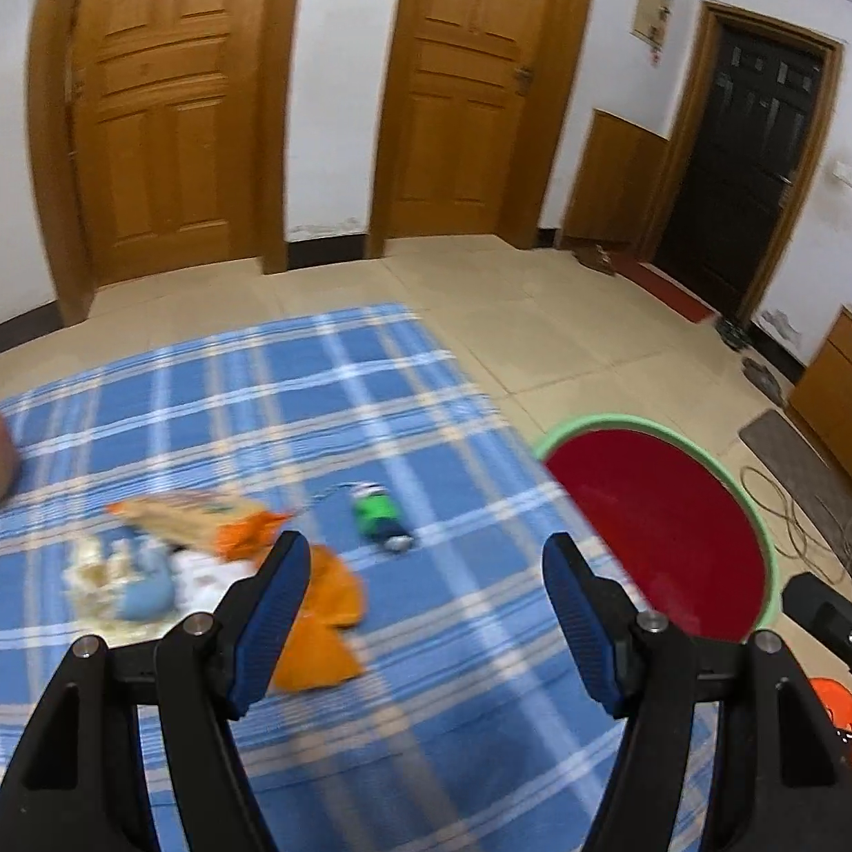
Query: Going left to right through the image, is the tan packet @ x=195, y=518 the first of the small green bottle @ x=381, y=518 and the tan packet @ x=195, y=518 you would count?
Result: yes
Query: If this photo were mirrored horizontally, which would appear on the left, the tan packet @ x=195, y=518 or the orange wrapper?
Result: the orange wrapper
